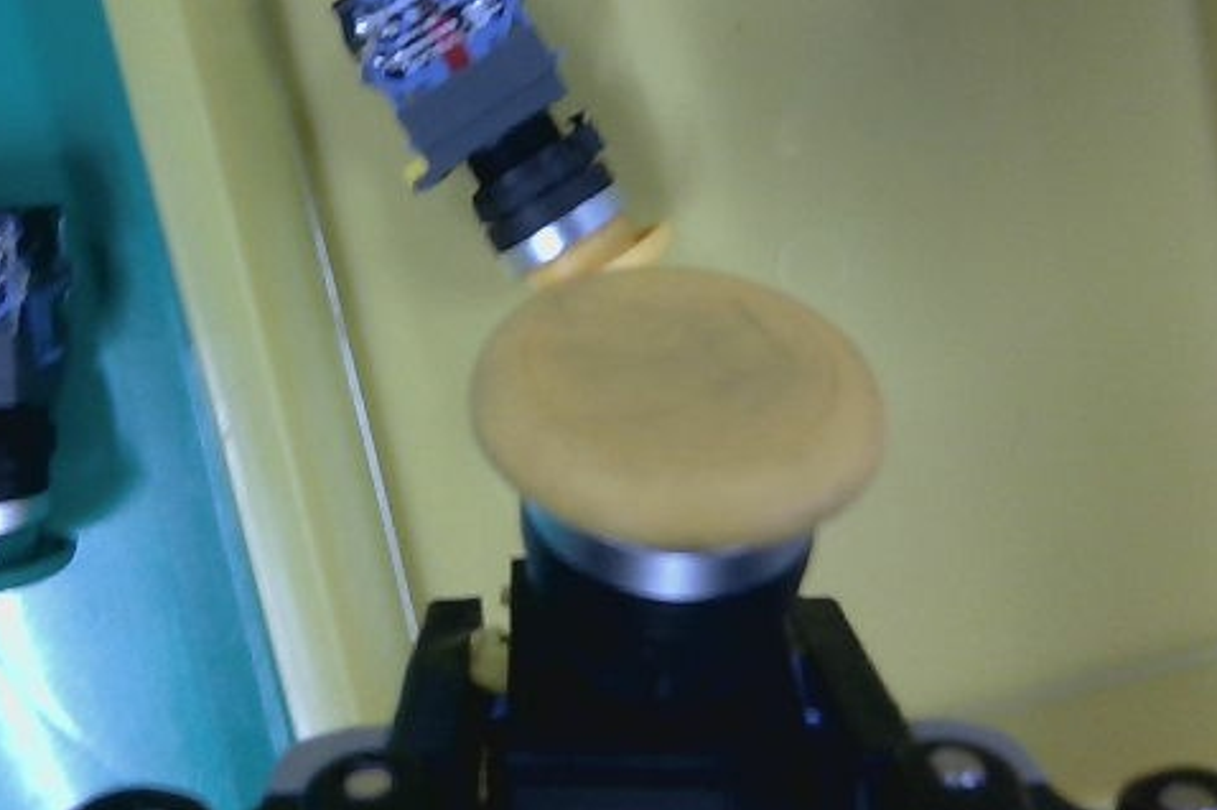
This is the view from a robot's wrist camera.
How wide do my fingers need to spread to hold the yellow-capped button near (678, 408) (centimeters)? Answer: 4.4
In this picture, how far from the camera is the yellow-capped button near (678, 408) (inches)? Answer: 4.7
